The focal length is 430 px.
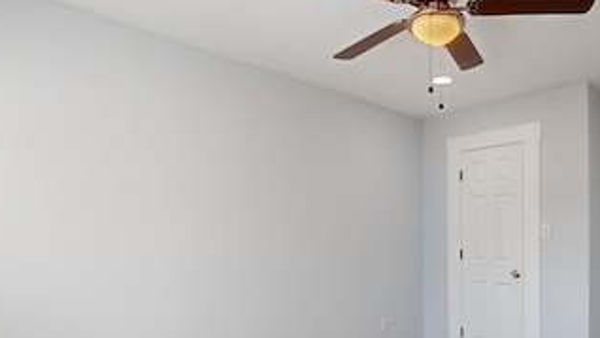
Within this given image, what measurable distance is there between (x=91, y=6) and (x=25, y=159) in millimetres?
812

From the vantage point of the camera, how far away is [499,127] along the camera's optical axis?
3.44 meters

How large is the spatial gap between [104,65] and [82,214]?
77 cm

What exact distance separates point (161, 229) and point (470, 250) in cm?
247

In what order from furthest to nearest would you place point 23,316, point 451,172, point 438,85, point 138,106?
point 451,172
point 438,85
point 138,106
point 23,316

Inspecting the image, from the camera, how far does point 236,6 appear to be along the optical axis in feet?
7.81

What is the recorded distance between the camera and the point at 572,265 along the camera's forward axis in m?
2.80

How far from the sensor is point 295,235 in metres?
3.16

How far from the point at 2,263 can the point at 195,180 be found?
97 cm

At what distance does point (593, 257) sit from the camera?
9.10 ft

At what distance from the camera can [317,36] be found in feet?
8.52

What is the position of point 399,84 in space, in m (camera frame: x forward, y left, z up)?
(3.22, -0.76, 0.61)

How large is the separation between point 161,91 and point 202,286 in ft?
3.73

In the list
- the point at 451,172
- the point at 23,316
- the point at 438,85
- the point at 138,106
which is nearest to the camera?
the point at 23,316

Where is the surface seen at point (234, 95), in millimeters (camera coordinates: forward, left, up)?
(3016, 358, 439)

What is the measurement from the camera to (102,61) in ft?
8.53

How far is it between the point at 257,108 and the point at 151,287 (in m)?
1.30

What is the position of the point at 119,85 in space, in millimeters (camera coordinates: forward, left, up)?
(2629, 881, 400)

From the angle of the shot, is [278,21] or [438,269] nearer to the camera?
[278,21]

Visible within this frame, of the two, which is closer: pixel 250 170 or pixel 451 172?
pixel 250 170

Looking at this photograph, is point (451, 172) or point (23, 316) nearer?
point (23, 316)

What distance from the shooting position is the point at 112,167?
2.55 m

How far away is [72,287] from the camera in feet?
7.73
